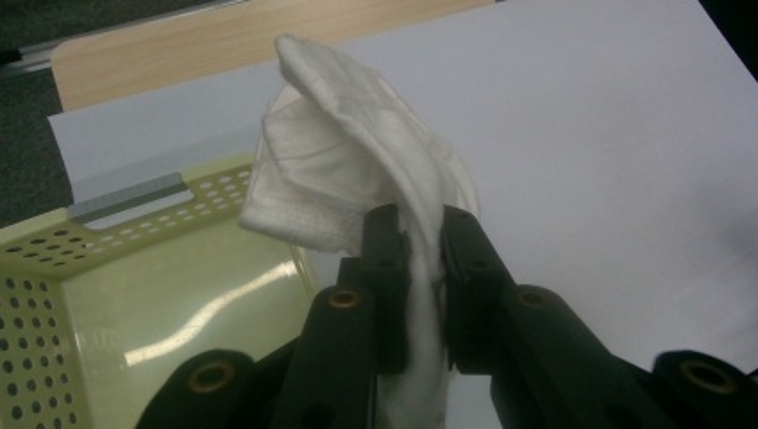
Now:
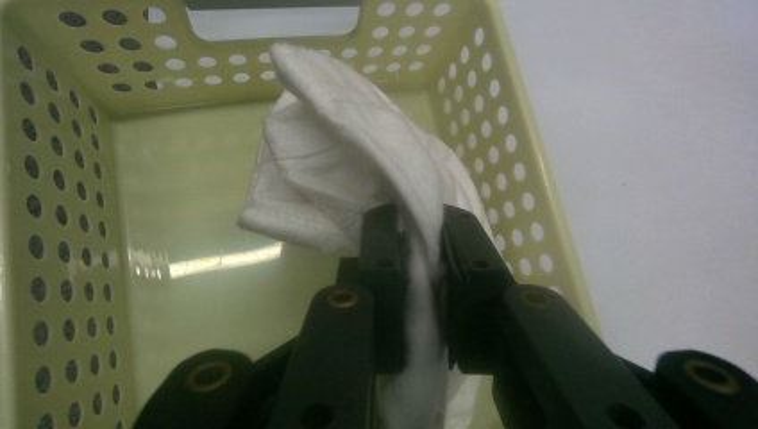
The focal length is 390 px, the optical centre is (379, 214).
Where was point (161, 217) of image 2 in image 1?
[102, 337]
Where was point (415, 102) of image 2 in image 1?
hidden
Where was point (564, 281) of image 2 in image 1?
hidden
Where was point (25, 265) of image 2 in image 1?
[6, 403]
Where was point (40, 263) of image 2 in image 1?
[15, 398]
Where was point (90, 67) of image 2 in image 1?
[33, 263]
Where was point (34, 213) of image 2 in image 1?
[8, 371]
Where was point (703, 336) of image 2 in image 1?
hidden
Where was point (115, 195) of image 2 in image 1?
[69, 331]
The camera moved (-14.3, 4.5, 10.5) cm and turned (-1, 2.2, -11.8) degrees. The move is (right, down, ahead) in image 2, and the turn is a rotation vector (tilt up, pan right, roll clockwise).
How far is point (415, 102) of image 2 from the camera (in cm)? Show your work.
Same point in image 1: hidden, so can't triangulate
Estimated depth: about 26.1 cm
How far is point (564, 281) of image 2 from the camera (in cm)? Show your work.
Same point in image 1: hidden, so can't triangulate
Estimated depth: about 17.2 cm
